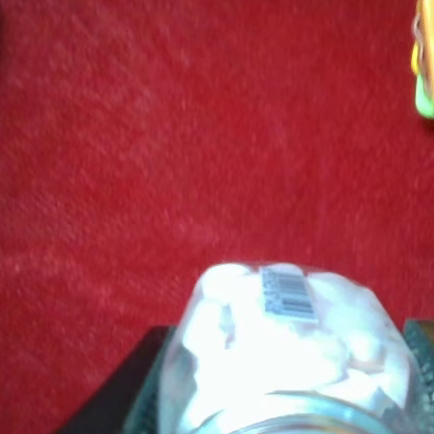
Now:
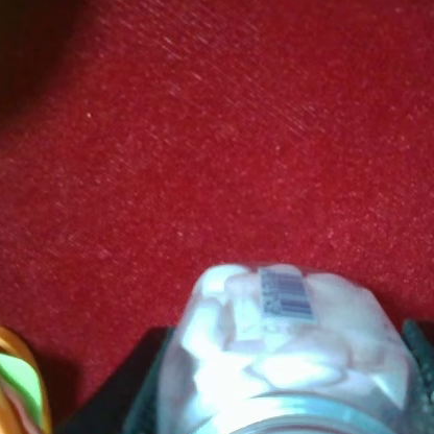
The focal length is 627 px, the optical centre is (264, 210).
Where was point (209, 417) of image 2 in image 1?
moved
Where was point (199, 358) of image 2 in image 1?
moved
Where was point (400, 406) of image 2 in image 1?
moved
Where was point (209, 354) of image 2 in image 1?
moved
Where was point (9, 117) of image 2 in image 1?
out of view
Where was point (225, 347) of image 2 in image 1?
moved
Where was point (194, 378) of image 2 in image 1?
moved
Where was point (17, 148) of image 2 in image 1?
out of view
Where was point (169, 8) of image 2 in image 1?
out of view
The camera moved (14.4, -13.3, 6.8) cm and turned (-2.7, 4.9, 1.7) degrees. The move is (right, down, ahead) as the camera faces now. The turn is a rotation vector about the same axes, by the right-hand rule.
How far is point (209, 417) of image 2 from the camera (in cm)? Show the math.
Match in image 1: it moved, so can't triangulate
Depth by eye ≈ 8.7 cm
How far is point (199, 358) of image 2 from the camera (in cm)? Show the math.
Match in image 1: it moved, so can't triangulate
Depth by eye ≈ 9.7 cm
